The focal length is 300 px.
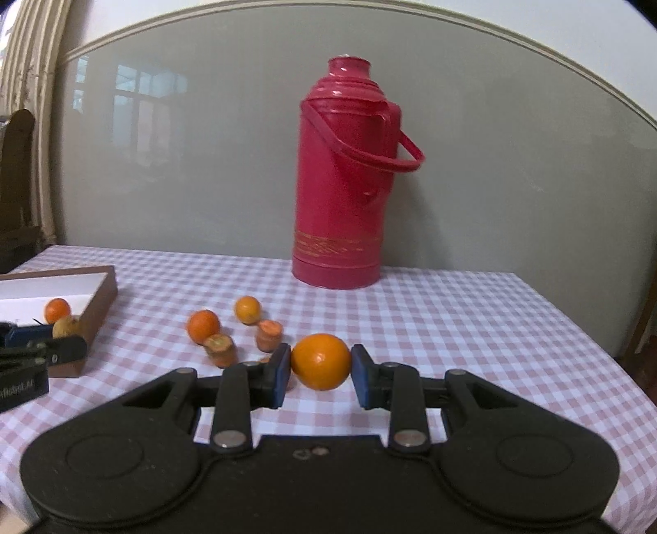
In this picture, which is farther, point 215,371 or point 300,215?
point 300,215

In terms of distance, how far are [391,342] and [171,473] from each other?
32.8 centimetres

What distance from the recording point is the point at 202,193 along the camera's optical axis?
1.945 feet

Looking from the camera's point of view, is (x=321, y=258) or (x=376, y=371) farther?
(x=321, y=258)

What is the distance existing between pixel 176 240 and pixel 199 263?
141 mm

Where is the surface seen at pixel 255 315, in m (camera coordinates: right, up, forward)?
(-0.078, -0.044, 0.360)

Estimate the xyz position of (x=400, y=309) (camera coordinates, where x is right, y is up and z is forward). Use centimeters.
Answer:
(11.3, -4.4, 42.6)

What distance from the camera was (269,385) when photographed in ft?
0.317

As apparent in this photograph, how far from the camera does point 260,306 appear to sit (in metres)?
0.366

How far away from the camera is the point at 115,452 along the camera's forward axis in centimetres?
4.3

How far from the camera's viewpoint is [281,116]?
1.738 ft

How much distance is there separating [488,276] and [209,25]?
0.803 metres

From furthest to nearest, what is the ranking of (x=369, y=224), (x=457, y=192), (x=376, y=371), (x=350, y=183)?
(x=457, y=192), (x=369, y=224), (x=350, y=183), (x=376, y=371)

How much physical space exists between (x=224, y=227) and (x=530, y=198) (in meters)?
0.672

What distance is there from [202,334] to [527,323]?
0.452 metres

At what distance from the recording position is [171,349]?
0.303 m

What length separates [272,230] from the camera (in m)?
0.613

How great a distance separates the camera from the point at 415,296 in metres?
0.467

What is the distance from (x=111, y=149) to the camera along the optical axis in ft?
1.835

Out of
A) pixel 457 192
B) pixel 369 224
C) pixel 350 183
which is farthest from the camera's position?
pixel 457 192

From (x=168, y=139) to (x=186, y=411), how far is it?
0.652 meters

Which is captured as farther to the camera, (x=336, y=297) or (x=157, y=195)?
(x=157, y=195)

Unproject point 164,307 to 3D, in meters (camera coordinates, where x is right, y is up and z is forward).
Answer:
(-0.217, -0.040, 0.386)
